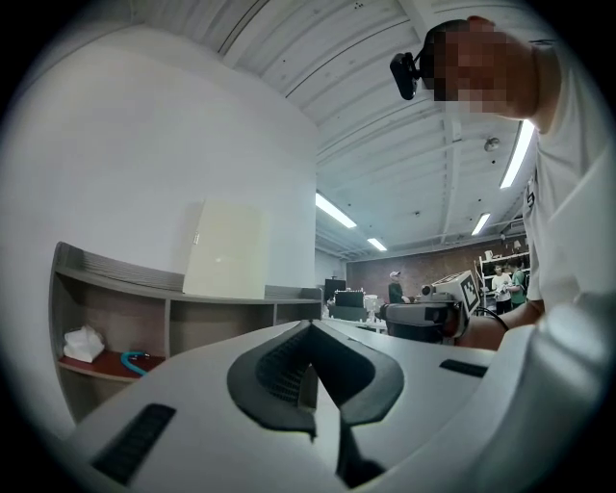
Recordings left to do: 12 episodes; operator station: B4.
Query: I need the actual distance from the board seen at (x=226, y=251) to pixel (x=269, y=281), not the on-screen one. A rough figure will do. Answer in a sentence.
Result: It's about 10 inches.
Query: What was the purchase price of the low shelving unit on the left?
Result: The photo cannot show its price.
Query: If you measured from the camera, would pixel (x=257, y=293) or pixel (x=385, y=186) be closer? Answer in a sentence.
Result: Pixel (x=257, y=293) is in front.
Query: Quick one: depth of pixel (x=255, y=268)? A rough figure will do. Tell me briefly.
Result: Roughly 18 inches.
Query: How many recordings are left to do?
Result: 12 episodes.
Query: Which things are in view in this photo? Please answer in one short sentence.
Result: In view are a gripper holding a pointed blade-like object, a low shelving unit, a person wearing a head-mounted device, ceiling lights, and other people in the background.
Query: distance camera the board seen at (x=226, y=251)
A rough figure will do. Tell me briefly.
Result: Estimated at 16 inches.
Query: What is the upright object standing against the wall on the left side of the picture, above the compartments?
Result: A cream-coloured flat panel.
